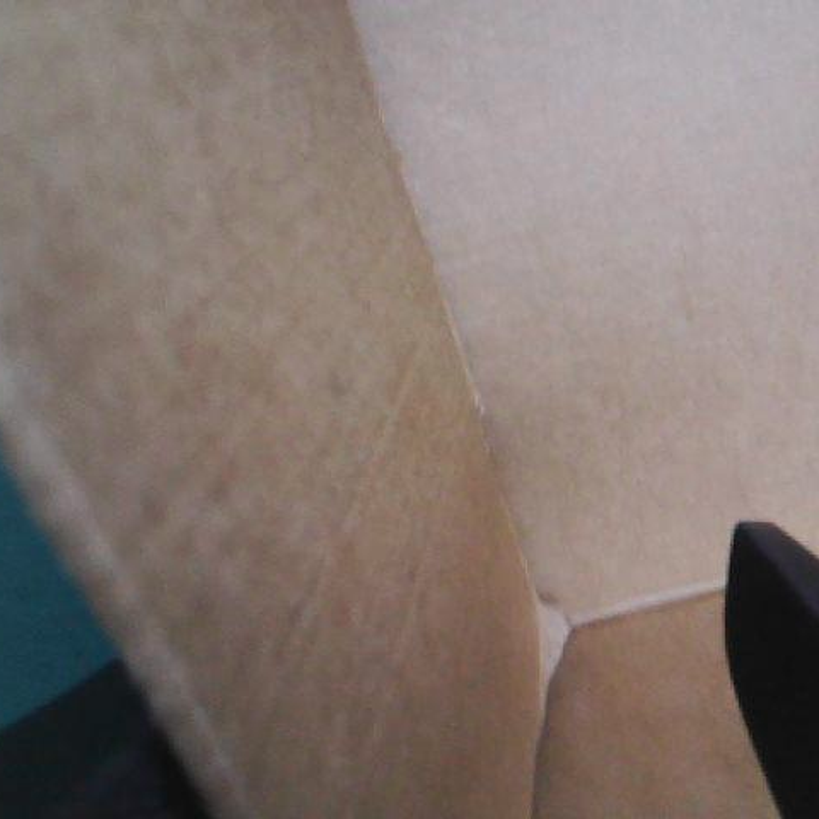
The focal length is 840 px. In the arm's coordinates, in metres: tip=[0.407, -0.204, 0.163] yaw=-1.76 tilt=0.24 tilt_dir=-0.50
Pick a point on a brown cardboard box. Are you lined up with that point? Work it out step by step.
Brown cardboard box: at (724, 263)
Going straight down, the gripper lands at: (495, 454)
Offset right in the picture ~ 0.054 m
Offset up in the picture ~ 0.044 m
Picture right, in the arm's axes = (cos(yaw), sin(yaw)) = (cos(-1.76), sin(-1.76)) = (-0.188, -0.982)
Picture up, in the arm's axes = (-sin(yaw), cos(yaw)) = (0.982, -0.188)
Move = offset right * picture right + offset up * picture up = 0.054 * (-0.188, -0.982) + 0.044 * (0.982, -0.188) = (0.033, -0.061) m
Goal = tip + move = (0.407, -0.204) + (0.033, -0.061) = (0.440, -0.265) m
Length of the move = sqrt(0.033**2 + (-0.061)**2) = 0.069 m
Lined up (within 0.02 m)? 0.069 >= 0.02, so no
